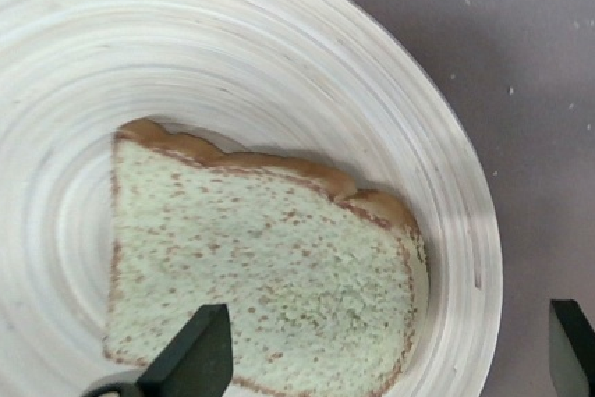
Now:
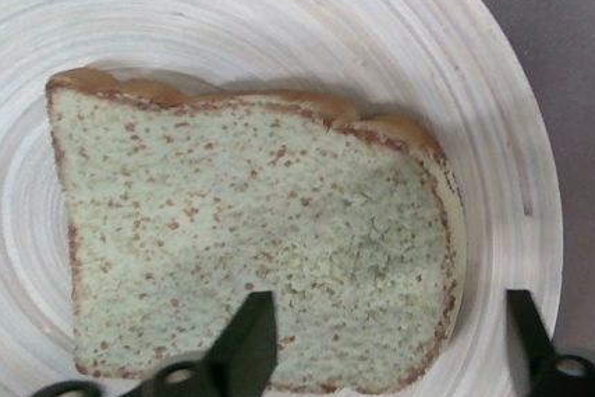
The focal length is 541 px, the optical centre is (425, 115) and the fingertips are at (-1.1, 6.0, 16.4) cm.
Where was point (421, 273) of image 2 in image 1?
[388, 321]
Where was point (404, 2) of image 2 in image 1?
[402, 114]
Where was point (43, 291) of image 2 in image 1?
[82, 287]
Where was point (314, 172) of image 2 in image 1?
[315, 232]
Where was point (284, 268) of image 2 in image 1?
[282, 300]
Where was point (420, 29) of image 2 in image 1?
[411, 136]
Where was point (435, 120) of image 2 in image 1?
[415, 202]
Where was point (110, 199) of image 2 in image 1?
[151, 228]
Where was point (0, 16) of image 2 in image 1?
[83, 72]
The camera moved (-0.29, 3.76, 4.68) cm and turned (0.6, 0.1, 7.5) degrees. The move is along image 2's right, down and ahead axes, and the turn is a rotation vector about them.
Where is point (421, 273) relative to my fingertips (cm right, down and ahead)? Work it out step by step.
In image 1: (388, 321)
Lens distortion: small
Corrected for the turn = (388, 321) rotated by (-0.6, -0.1, -7.5) degrees = (415, 331)
Disparity in y = 331 − 273 = 58 px
Pixels from centre = 331 − 115 = 216 px
Depth = (focal length × move down − pixels from centre × move ahead) / disparity = (541 × 3.76 − 216 × 4.68) / 58 = (2034.16 − 1010.88) / 58 = 1023.28 / 58 = 17.6 cm
Right of the camera = (x − centre x) × depth / focal length = (421 − 425) × 17.6 / 541 = -0.1 cm
Down from the camera = (y − centre y) × depth / focal length = (273 − 115) × 17.6 / 541 = 5.1 cm
From the fingertips = (right, down, depth) − fingertips = (-0.1, 5.1, 17.6) − (-1.1, 6.0, 16.4) = (1.0, -0.9, 1.2) cm
Between the fingers? maybe
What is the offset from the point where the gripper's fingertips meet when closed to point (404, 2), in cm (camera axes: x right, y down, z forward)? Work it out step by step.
In image 1: (402, 114)
Lens distortion: small
Corrected for the turn = (402, 114) rotated by (-0.6, -0.1, -7.5) degrees = (401, 123)
Disparity in y = 123 − 2 = 121 px
Pixels from centre = 123 − 115 = 8 px
Depth = (focal length × move down − pixels from centre × move ahead) / disparity = (541 × 3.76 − 8 × 4.68) / 121 = (2034.16 − 37.44) / 121 = 1996.72 / 121 = 16.5 cm
Right of the camera = (x − centre x) × depth / focal length = (404 − 425) × 16.5 / 541 = -0.6 cm
Down from the camera = (y − centre y) × depth / focal length = (2 − 115) × 16.5 / 541 = -3.4 cm
From the fingertips = (right, down, depth) − fingertips = (-0.6, -3.4, 16.5) − (-1.1, 6.0, 16.4) = (0.5, -9.4, 0.1) cm
Between the fingers? no
